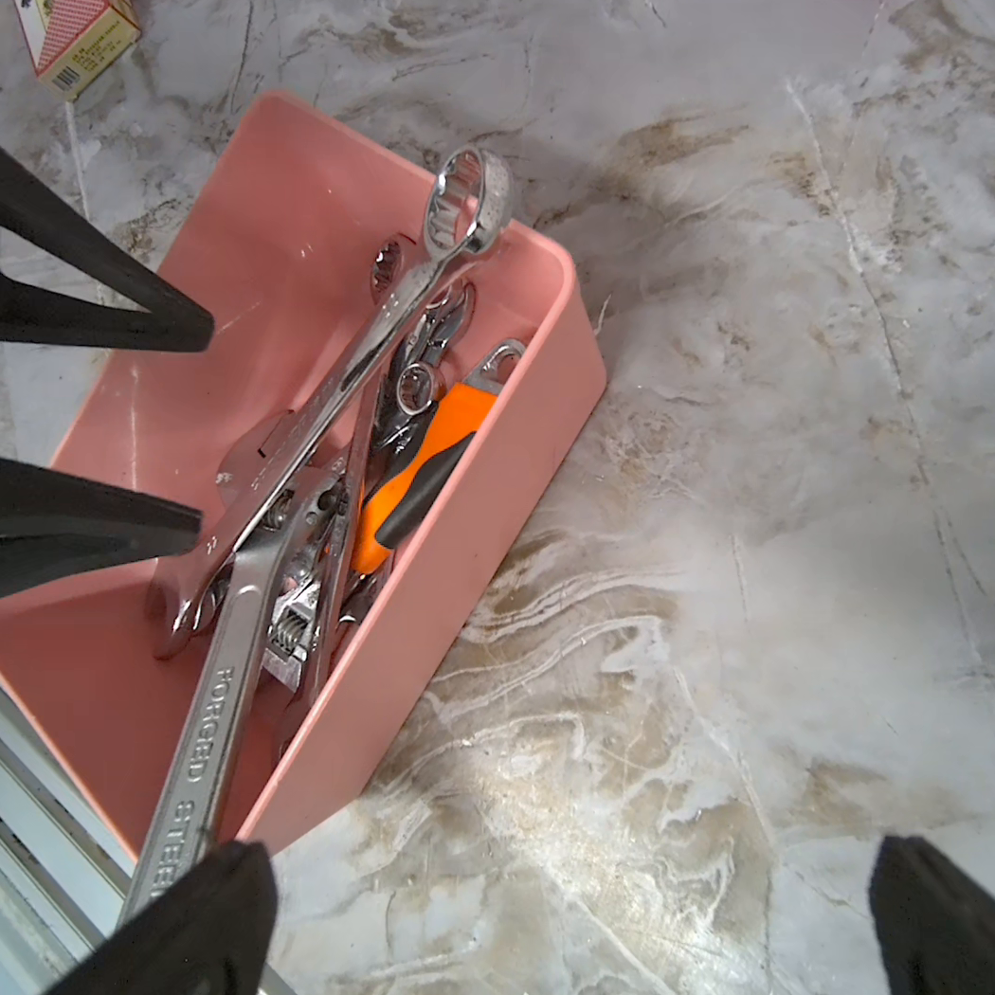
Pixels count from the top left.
Does the end effector need a leftward or rightward shift to align with the salmon-pink storage box at column 308, row 196? -> left
Report the distance the salmon-pink storage box at column 308, row 196 lies ahead of the fingertips along the gripper's heading. Measure in cm. Just the number. -> 23.2
To aim straight at the salmon-pink storage box at column 308, row 196, how far up or down in the tool frame should the gripper travel (cm)? -> 7.7 up
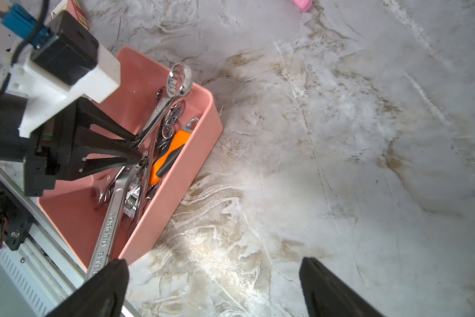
Does the end effector need a leftward or rightward shift to align with the salmon-pink storage box at column 65, row 202? -> left
Report the distance the salmon-pink storage box at column 65, row 202 lies ahead of the fingertips along the gripper's heading. Measure in cm. Just the number. -> 15.0
